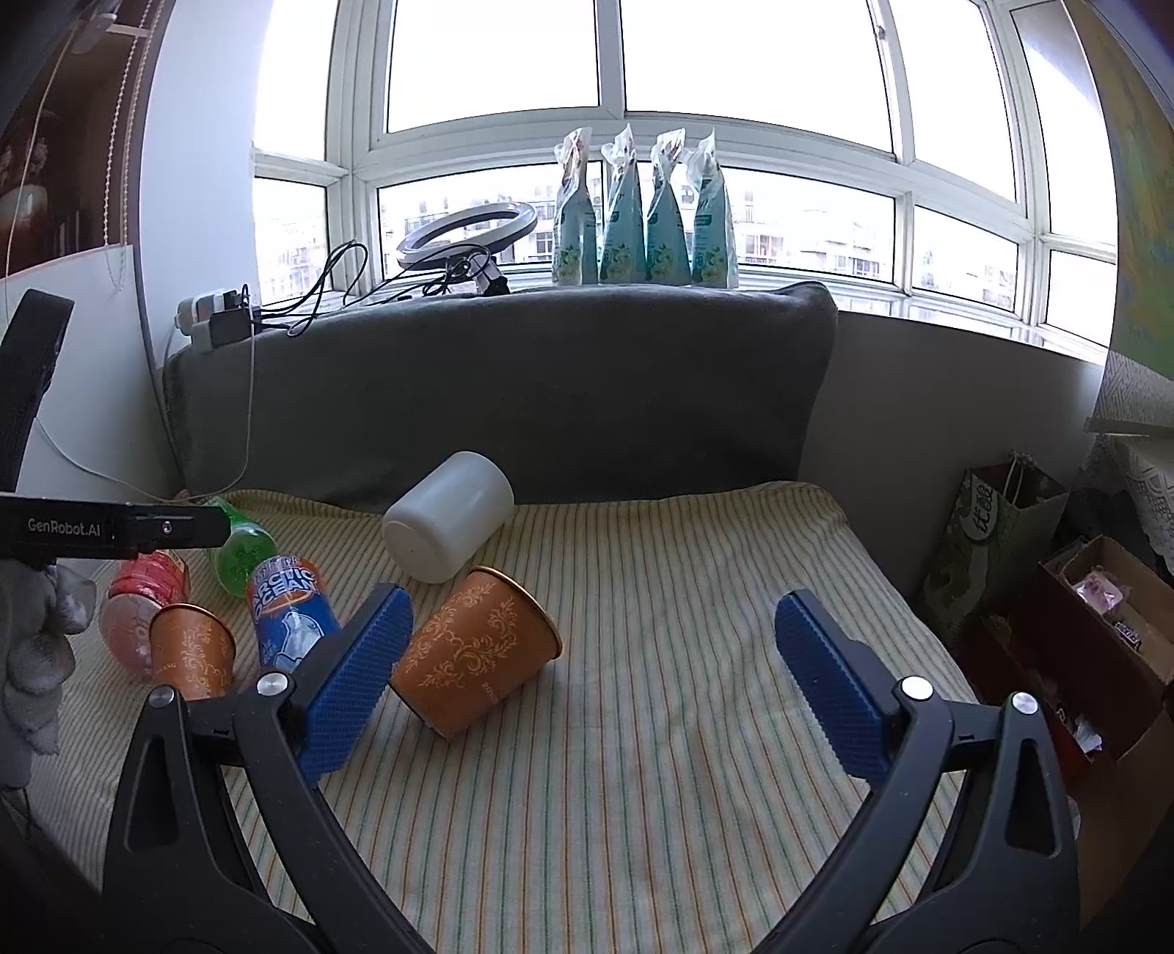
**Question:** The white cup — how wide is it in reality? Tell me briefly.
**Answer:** Maybe 6.7 cm.

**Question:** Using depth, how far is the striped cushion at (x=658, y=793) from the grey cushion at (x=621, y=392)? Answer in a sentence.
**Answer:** I'd say 33.9 cm.

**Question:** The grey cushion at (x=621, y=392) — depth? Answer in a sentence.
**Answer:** I'd say 42.5 cm.

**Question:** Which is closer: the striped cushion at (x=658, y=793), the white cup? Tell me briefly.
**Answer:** the striped cushion

